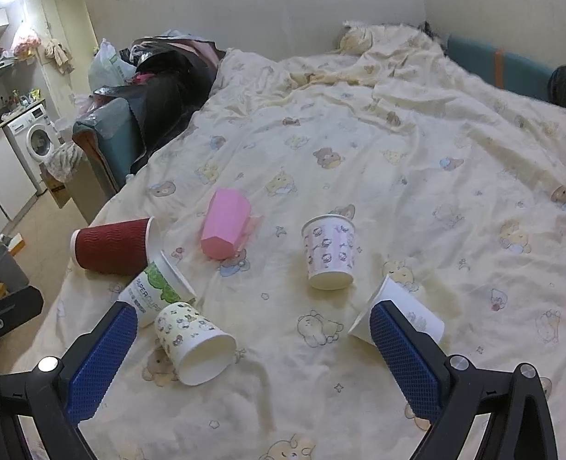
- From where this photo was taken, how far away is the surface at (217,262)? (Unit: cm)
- 39.0 centimetres
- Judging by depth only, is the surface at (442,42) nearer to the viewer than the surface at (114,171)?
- No
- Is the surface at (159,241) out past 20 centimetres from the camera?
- Yes
